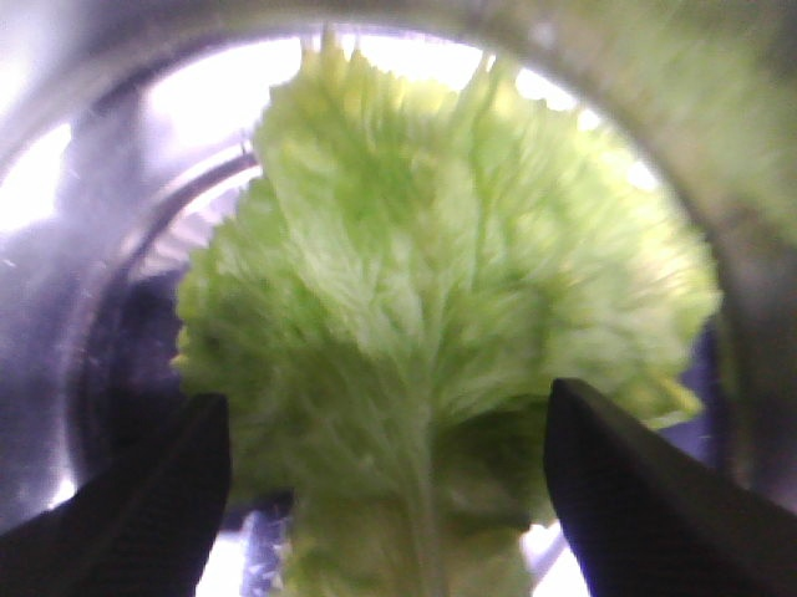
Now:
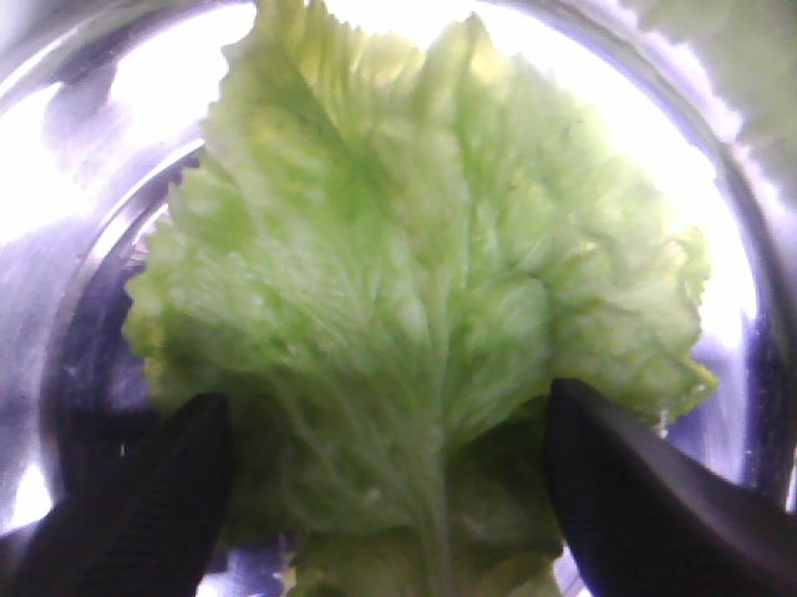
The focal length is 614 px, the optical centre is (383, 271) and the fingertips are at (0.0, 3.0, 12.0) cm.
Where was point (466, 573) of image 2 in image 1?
[446, 540]
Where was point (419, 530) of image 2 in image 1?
[405, 497]
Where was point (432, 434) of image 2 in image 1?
[421, 410]
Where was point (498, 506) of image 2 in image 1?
[480, 482]
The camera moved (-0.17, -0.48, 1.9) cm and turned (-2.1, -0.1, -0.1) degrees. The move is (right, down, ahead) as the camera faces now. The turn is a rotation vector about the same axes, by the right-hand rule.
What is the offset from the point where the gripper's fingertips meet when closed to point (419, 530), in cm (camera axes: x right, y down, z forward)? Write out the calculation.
Match in image 1: (405, 497)
Lens distortion: small
With the camera's turn undone = (405, 497) rotated by (2.1, 0.1, 0.1) degrees = (405, 472)
Disparity in y = 472 − 530 = -58 px
Pixels from centre = 472 − 271 = 201 px
Depth = (focal length × move down − pixels from centre × move ahead) ÷ disparity = (614 × (-0.48) − 201 × 1.9) ÷ (-58) = (-294.72 − 381.9) ÷ (-58) = -676.62 ÷ (-58) = 11.7 cm
Right of the camera = (x − centre x) × depth ÷ focal length = (419 − 383) × 11.7 ÷ 614 = 0.7 cm
Down from the camera = (y − centre y) × depth ÷ focal length = (530 − 271) × 11.7 ÷ 614 = 4.9 cm
Offset = (right, down, depth) − fingertips = (0.7, 4.9, 11.7) − (0.0, 3.0, 12.0) = (0.7, 1.9, -0.3) cm
Would closing now pinch that exact spot? maybe
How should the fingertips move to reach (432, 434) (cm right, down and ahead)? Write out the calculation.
Match in image 1: (421, 410)
Lens distortion: small
With the camera's turn undone = (421, 410) rotated by (2.1, 0.1, 0.1) degrees = (422, 387)
Disparity in y = 387 − 434 = -47 px
Pixels from centre = 387 − 271 = 116 px
Depth = (focal length × move down − pixels from centre × move ahead) ÷ disparity = (614 × (-0.48) − 116 × 1.9) ÷ (-47) = (-294.72 − 220.4) ÷ (-47) = -515.12 ÷ (-47) = 11.0 cm
Right of the camera = (x − centre x) × depth ÷ focal length = (432 − 383) × 11.0 ÷ 614 = 0.9 cm
Down from the camera = (y − centre y) × depth ÷ focal length = (434 − 271) × 11.0 ÷ 614 = 2.9 cm
Offset = (right, down, depth) − fingertips = (0.9, 2.9, 11.0) − (0.0, 3.0, 12.0) = (0.9, -0.1, -1.0) cm
Would closing now pinch that exact spot? yes
